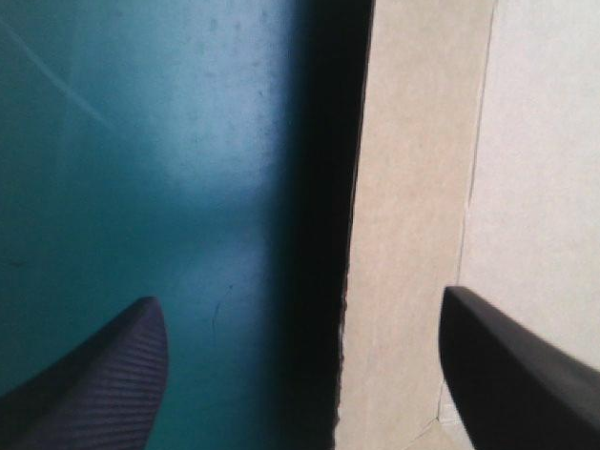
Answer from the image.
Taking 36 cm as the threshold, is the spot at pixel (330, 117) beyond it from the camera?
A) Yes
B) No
B)
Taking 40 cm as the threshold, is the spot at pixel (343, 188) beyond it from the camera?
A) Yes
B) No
B)
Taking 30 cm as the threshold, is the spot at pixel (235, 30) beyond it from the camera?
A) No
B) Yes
A)
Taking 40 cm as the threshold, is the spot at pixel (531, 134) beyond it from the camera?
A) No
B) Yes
A)
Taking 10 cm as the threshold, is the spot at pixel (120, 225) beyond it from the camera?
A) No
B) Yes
B)
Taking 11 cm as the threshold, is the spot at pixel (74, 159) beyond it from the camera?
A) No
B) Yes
B)
